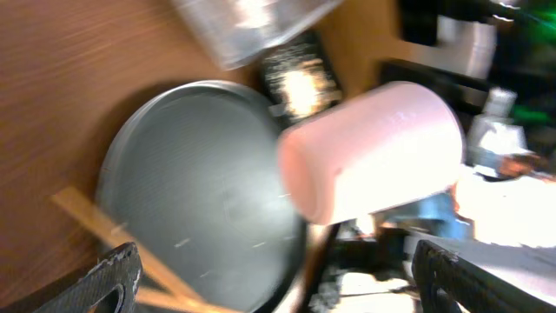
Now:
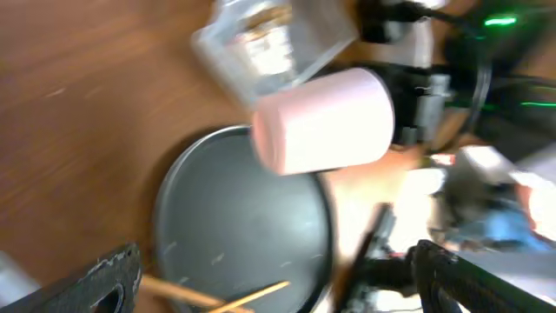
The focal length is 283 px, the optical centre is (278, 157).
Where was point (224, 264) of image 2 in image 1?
[189, 248]
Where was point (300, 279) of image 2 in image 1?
[271, 263]
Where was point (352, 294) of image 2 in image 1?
[322, 277]
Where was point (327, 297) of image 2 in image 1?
[298, 282]
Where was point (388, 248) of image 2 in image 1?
[358, 229]
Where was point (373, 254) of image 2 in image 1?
[344, 235]
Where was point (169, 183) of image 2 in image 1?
[121, 144]
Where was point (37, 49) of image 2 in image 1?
out of view
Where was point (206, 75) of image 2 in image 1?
[172, 13]
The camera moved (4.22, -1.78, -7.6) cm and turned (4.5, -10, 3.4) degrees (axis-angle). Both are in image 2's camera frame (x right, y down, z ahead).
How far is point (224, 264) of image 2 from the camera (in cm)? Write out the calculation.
Match in image 1: (189, 248)
Lens distortion: small
Corrected for the turn = (189, 248) rotated by (-4.5, 10, -3.4) degrees = (245, 273)
Shift in x = 245 − 224 = 21 px
Pixels from centre = 245 − 278 = -33 px
Depth = (focal length × move right − pixels from centre × move ahead) ÷ shift = (283 × 4.22 − (-33) × (-7.6)) ÷ 21 = (1194.26 − 250.8) ÷ 21 = 943.46 ÷ 21 = 44.9 cm
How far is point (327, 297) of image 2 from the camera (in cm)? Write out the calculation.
Match in image 1: (298, 282)
Lens distortion: small
Corrected for the turn = (298, 282) rotated by (-4.5, 10, -3.4) degrees = (359, 311)
Shift in x = 359 − 327 = 32 px
Pixels from centre = 359 − 278 = 81 px
Depth = (focal length × move right − pixels from centre × move ahead) ÷ shift = (283 × 4.22 − 81 × (-7.6)) ÷ 32 = (1194.26 − (-615.6)) ÷ 32 = 1809.86 ÷ 32 = 56.6 cm
